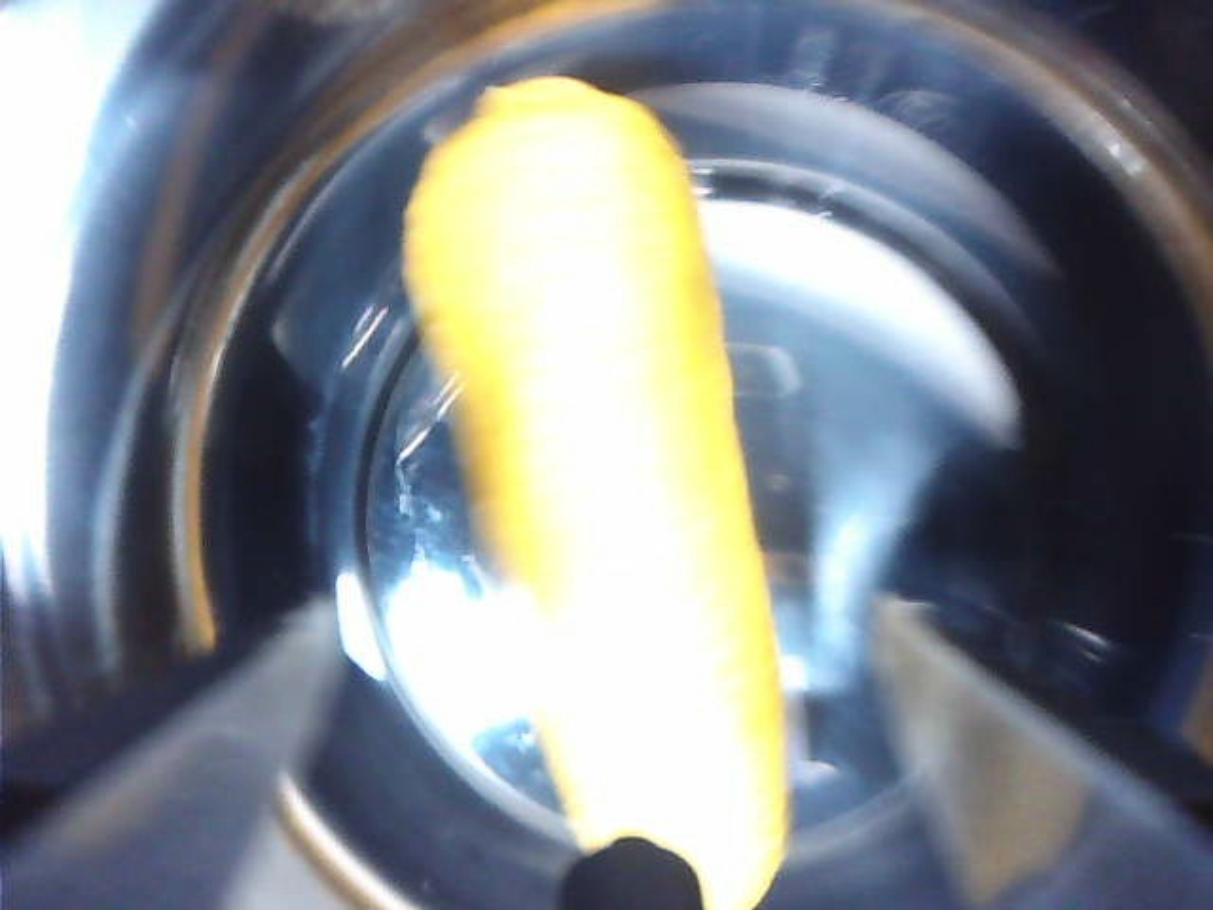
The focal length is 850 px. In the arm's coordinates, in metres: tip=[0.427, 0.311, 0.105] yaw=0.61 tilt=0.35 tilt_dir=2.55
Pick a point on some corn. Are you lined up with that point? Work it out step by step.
Corn: pixel (597, 495)
Where the gripper would land: (628, 657)
Offset right in the picture ≈ -0.004 m
Offset up in the picture ≈ 0.024 m
Picture right, in the arm's axes = (cos(yaw), sin(yaw)) = (cos(0.61), sin(0.61)) = (0.820, 0.573)
Picture up, in the arm's axes = (-sin(yaw), cos(yaw)) = (-0.573, 0.820)
Move = offset right · picture right + offset up · picture up = -0.004 · (0.820, 0.573) + 0.024 · (-0.573, 0.820) = (-0.017, 0.017) m
Goal = tip + move = (0.427, 0.311) + (-0.017, 0.017) = (0.410, 0.328) m
Length of the move = √((-0.017)² + 0.017²) = 0.024 m
Lined up (within 0.02 m)? 0.024 ≥ 0.02, so no
